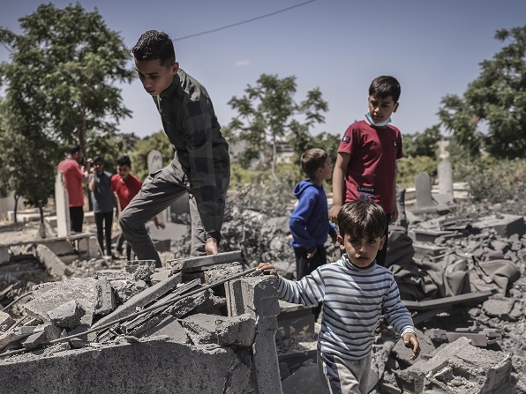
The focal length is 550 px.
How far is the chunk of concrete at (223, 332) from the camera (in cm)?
293.2
